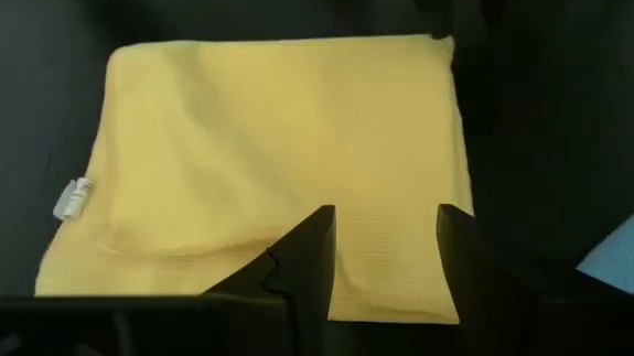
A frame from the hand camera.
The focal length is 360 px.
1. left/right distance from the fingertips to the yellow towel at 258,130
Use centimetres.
6.0 cm left, roughly.
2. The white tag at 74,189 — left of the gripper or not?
yes
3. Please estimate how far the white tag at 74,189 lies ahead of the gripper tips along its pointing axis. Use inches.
Still 2.9 in.
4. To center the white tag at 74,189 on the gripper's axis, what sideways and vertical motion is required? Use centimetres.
It's 15.9 cm left and 2.2 cm down.
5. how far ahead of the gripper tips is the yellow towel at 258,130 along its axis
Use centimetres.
Estimated 7.9 cm.
